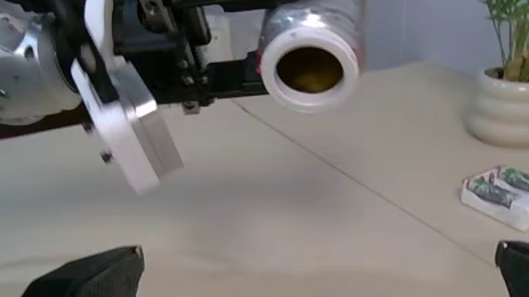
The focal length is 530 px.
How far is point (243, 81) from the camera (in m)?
0.307
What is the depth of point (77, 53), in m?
0.245
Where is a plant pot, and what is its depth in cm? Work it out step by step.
Position in the image: (511, 113)
Edges: (512, 146), (516, 83)
Size in the image = √((516 − 512)² + (146 − 83)²) = 63 px
True size ≈ 7.6 cm
Distance from the camera = focal length × true size / size in the image = 530 × 7.6 / 63 = 63.9 cm
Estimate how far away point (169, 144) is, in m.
0.267
